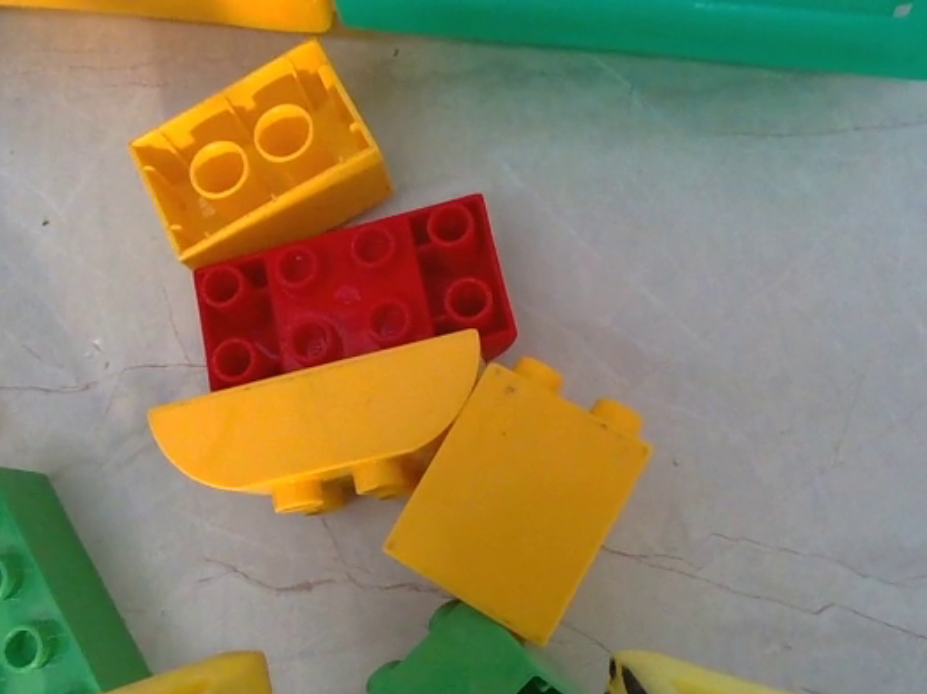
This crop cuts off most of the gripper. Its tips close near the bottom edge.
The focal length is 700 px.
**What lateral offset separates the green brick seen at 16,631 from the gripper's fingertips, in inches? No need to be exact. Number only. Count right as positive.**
-3

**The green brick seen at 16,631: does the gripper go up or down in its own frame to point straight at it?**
down

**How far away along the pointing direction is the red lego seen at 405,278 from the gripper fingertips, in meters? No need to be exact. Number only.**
0.07

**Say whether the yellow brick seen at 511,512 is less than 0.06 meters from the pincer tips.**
yes

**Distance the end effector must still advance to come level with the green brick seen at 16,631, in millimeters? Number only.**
35

